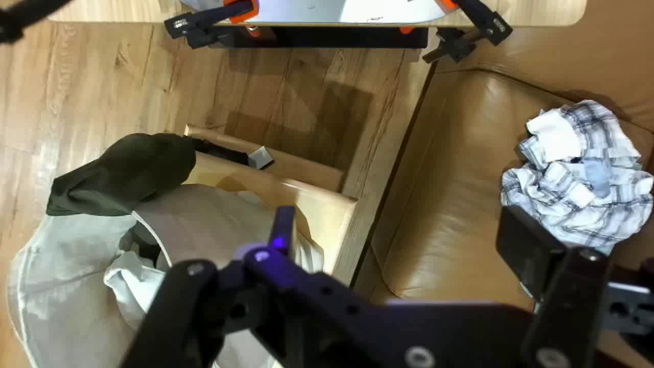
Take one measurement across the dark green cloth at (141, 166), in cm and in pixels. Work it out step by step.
True size: about 24.8 cm
Edge pixels: (58, 215), (190, 138)
Size in pixels = sqrt((190 - 58)^2 + (215 - 138)^2) = 153 px
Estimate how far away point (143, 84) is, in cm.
122.7
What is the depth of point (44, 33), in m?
1.180
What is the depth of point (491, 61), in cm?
83.2
